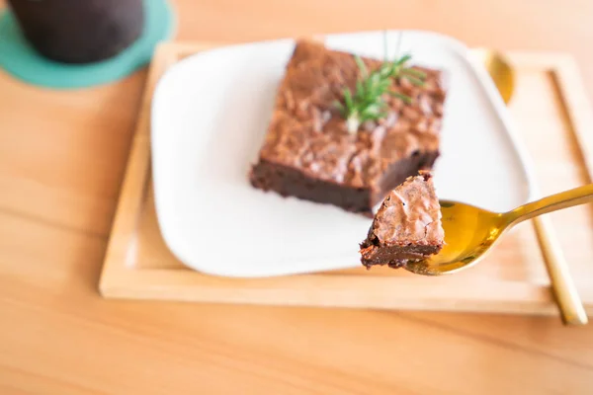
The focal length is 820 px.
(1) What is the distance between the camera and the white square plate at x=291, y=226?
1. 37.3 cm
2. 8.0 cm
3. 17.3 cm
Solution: 1
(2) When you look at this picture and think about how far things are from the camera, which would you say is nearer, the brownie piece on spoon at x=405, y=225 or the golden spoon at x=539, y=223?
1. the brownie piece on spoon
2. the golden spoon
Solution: 1
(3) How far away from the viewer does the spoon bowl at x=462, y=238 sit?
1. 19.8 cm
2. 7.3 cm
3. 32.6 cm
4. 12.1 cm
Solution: 3
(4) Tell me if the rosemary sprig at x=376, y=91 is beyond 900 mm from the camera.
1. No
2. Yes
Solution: 1
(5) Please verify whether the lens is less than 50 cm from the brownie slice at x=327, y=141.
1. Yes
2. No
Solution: 1
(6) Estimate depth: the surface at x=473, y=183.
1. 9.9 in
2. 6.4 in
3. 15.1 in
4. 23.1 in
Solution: 3
